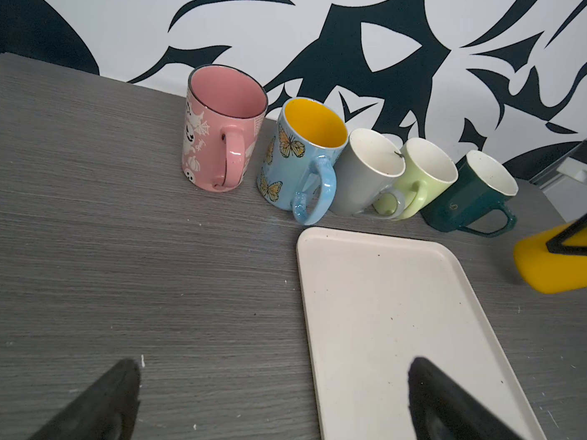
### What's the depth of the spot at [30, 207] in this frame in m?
0.257 m

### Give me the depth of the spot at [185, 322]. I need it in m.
0.259 m

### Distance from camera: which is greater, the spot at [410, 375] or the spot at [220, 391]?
the spot at [220, 391]

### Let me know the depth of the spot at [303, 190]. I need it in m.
0.339 m

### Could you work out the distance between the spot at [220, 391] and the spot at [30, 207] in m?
0.252 m

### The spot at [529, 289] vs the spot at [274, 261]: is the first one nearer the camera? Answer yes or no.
no

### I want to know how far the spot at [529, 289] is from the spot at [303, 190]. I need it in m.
0.440 m

